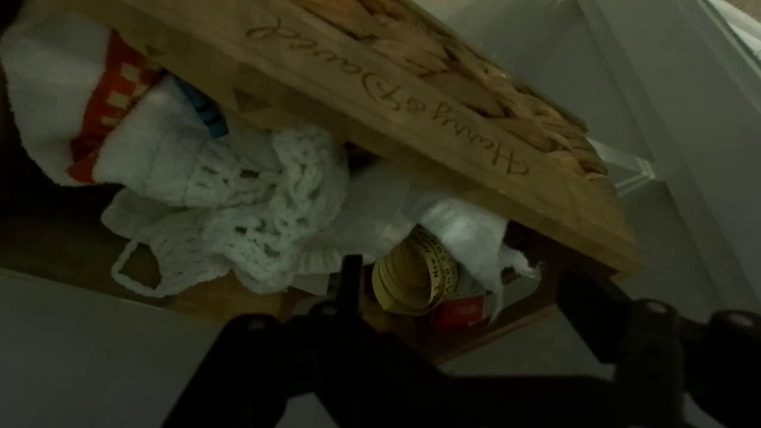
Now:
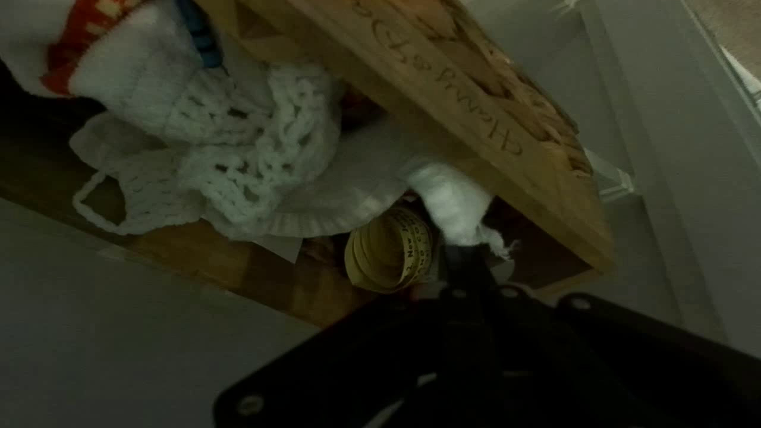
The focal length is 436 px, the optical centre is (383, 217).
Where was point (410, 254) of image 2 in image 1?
[436, 274]
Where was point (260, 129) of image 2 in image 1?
[273, 185]
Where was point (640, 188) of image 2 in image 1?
[662, 174]
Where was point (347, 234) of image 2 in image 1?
[372, 264]
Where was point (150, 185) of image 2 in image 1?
[179, 246]
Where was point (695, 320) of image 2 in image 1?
[738, 306]
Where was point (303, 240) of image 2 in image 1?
[330, 275]
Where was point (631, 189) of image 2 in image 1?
[652, 176]
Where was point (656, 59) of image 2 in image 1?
[658, 41]
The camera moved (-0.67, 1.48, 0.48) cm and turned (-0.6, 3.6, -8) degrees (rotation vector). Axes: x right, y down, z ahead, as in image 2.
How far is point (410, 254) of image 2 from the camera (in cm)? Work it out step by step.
Match in image 1: (436, 274)
Lens distortion: small
With the camera's turn undone = (436, 274) rotated by (0.6, -3.6, 8) degrees = (400, 274)
Disparity in y = 274 − 254 = 20 px
Pixels from centre = 274 − 217 = 57 px
Depth = (focal length × move down − pixels from centre × move ahead) ÷ disparity = (436 × 1.48 − 57 × 0.48) ÷ 20 = (645.28 − 27.36) ÷ 20 = 617.92 ÷ 20 = 30.9 cm
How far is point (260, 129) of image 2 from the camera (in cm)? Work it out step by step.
Match in image 1: (273, 185)
Lens distortion: small
With the camera's turn undone = (273, 185) rotated by (0.6, -3.6, 8) degrees = (249, 163)
Disparity in y = 163 − 129 = 34 px
Pixels from centre = 163 − 217 = -54 px
Depth = (focal length × move down − pixels from centre × move ahead) ÷ disparity = (436 × 1.48 − (-54) × 0.48) ÷ 34 = (645.28 − (-25.92)) ÷ 34 = 671.2 ÷ 34 = 19.7 cm
